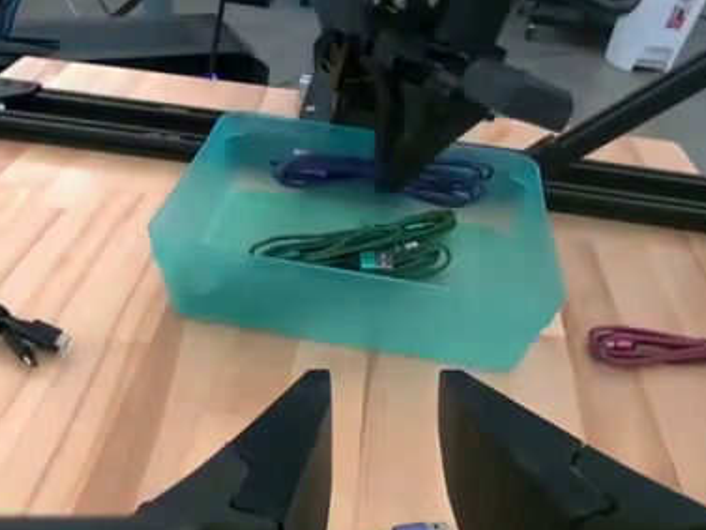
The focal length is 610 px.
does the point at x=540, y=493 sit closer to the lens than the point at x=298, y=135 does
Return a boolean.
true
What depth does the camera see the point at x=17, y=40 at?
Roughly 44.1 inches.
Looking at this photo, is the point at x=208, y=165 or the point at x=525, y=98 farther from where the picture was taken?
Looks like the point at x=208, y=165.
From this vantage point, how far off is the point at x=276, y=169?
About 20.8 inches from the camera.
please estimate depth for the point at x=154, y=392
It's 13.8 inches away.
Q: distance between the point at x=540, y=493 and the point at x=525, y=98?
About 10.8 inches.
